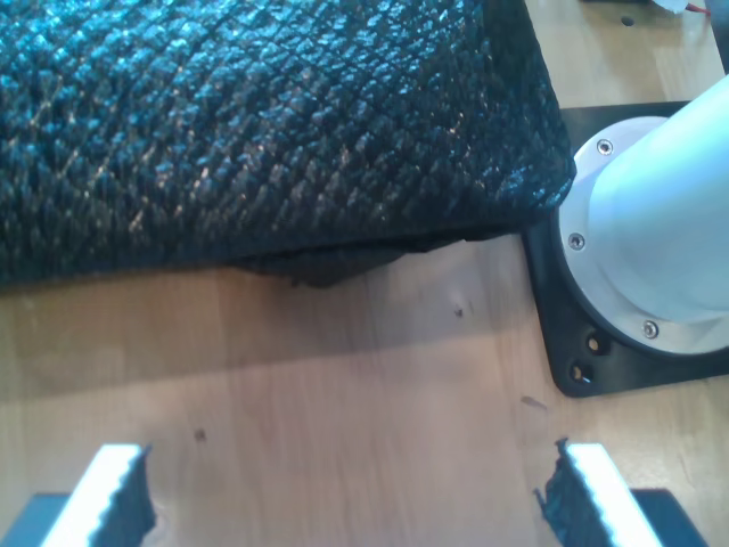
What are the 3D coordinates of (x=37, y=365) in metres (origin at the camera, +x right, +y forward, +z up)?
(-0.139, 0.295, -0.036)

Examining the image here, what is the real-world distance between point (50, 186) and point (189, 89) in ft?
0.177

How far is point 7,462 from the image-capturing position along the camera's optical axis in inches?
11.22

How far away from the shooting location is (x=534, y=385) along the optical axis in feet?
1.104

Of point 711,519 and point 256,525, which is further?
point 711,519

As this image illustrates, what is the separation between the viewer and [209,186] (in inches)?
8.91

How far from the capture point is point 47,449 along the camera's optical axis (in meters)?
0.289

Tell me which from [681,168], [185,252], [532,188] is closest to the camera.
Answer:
[185,252]

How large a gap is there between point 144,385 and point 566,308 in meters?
0.202

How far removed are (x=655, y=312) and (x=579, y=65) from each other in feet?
0.480

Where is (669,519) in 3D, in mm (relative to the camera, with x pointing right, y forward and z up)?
(48, 112, -38)

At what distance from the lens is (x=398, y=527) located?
309mm

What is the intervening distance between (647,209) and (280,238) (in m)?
0.162

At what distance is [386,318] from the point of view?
0.329 m

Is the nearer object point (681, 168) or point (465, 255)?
point (681, 168)

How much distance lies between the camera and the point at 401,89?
24.5 cm

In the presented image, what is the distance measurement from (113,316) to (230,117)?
4.75 inches

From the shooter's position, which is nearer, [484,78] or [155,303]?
[484,78]

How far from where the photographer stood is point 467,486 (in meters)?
0.319

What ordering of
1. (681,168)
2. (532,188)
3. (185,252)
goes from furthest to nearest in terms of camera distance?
(681,168) → (532,188) → (185,252)

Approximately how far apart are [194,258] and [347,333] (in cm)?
11.0

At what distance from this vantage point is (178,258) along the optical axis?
229 mm

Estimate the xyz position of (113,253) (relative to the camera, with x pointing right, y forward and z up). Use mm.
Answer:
(-80, 222, 8)
